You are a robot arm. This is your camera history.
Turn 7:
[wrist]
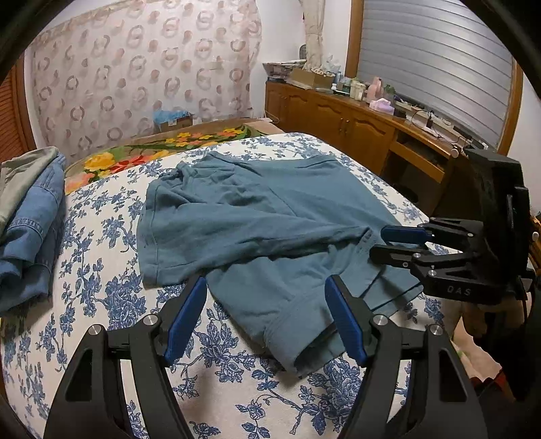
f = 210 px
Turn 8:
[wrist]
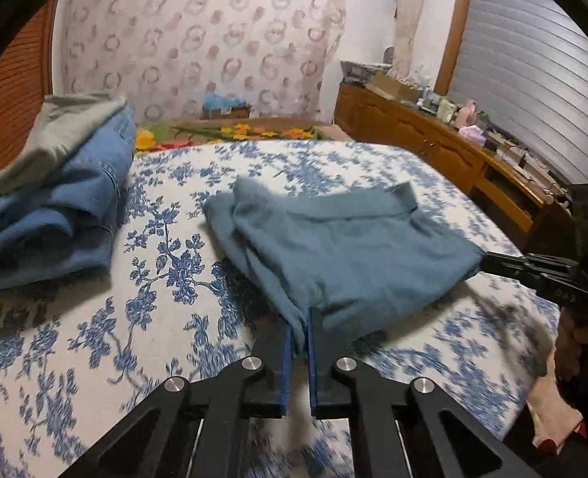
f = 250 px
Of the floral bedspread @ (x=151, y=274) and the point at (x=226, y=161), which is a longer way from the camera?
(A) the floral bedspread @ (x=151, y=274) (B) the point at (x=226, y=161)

B

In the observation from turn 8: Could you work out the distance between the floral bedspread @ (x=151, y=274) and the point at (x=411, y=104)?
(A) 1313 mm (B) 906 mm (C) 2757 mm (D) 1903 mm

D

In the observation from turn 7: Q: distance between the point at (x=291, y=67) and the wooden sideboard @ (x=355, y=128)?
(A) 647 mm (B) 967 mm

B

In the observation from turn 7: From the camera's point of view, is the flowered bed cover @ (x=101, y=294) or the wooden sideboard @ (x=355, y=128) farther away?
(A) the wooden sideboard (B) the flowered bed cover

A

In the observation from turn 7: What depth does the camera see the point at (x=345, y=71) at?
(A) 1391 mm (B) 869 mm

A

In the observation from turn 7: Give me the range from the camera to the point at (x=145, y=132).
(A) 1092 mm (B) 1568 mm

B

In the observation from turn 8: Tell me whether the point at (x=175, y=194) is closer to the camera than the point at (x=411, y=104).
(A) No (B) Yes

B

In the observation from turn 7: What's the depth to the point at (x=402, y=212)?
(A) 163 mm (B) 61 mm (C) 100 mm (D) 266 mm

D

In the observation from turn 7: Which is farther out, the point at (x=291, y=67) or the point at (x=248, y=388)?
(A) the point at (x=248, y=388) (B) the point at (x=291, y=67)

B

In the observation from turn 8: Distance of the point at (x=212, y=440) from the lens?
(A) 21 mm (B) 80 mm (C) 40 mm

C

